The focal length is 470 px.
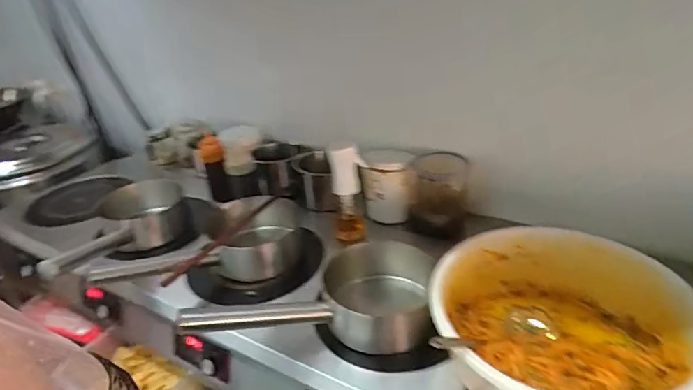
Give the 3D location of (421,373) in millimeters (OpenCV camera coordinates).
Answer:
(112, 267, 706)

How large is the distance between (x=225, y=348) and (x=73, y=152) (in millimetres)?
1343

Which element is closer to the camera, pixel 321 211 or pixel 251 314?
pixel 251 314

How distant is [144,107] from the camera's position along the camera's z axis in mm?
1588

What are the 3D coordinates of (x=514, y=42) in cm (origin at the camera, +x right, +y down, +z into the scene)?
(23.3, -21.1, 65.3)

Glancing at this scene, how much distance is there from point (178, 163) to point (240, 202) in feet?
1.612

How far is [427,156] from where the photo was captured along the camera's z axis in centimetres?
107.5

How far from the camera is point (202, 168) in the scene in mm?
1422

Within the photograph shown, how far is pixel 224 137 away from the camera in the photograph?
1.419m

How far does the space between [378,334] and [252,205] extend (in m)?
0.484

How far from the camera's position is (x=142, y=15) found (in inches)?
49.55

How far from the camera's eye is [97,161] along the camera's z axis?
1.775 m

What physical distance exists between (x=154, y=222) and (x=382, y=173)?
1.821 feet

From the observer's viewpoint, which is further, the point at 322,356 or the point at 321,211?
the point at 321,211

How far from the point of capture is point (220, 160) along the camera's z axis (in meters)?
1.176

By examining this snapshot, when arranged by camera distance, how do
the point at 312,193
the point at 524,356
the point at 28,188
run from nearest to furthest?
the point at 524,356 < the point at 312,193 < the point at 28,188

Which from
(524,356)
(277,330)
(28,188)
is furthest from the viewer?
(28,188)

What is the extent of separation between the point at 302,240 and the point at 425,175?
318 millimetres

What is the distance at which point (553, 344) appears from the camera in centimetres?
69.4

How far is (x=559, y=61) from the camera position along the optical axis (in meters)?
0.708

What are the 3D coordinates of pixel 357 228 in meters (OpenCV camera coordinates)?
(0.024, 0.076, 1.054)

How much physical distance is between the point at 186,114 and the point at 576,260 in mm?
1161

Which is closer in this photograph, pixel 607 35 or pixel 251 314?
pixel 607 35
